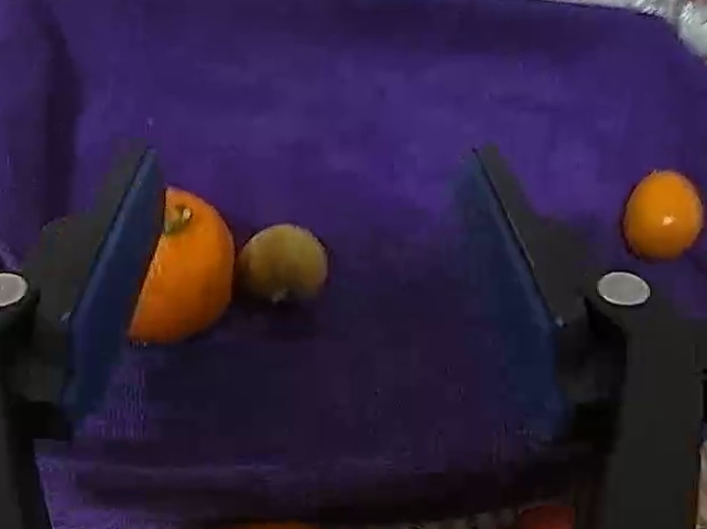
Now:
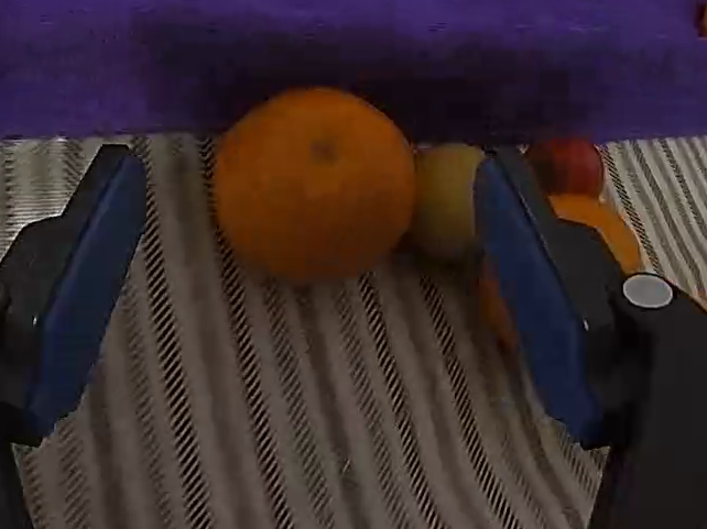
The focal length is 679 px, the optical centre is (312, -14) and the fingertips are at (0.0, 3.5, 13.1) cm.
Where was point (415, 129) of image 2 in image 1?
[387, 528]
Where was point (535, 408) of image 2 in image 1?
out of view
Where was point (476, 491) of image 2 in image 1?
out of view
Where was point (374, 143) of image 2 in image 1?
out of view
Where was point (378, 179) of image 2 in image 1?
out of view
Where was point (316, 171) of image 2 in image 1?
out of view
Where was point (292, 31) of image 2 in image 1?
[258, 487]
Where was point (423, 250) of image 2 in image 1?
out of view
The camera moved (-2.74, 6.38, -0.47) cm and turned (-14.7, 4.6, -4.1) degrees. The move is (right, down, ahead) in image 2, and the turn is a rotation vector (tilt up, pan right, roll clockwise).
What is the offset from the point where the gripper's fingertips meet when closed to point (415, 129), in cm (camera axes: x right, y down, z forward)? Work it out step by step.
Match in image 1: (387, 528)
Lens distortion: too large to triangulate
Depth by eye ≈ 16.4 cm
Right of the camera = (x - centre x) * depth / focal length = (415 - 312) * 16.4 / 679 = 2.5 cm
Down from the camera = (y - centre y) * depth / focal length = (129 - (-14)) * 16.4 / 679 = 3.5 cm
Offset = (right, down, depth) - fingertips = (2.5, 3.5, 16.4) - (0.0, 3.5, 13.1) = (2.5, 0.0, 3.3) cm
Would the fingertips close on that exact spot? no
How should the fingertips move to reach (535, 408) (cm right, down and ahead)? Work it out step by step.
Match in image 1: out of view, so can't triangulate
Depth by eye ≈ 13.3 cm
Right of the camera ≈ 5.4 cm
Down from the camera ≈ 10.1 cm
Offset = (right, down, depth) - fingertips = (5.4, 10.1, 13.3) - (0.0, 3.5, 13.1) = (5.4, 6.6, 0.2) cm
Would the fingertips close on that exact spot? no
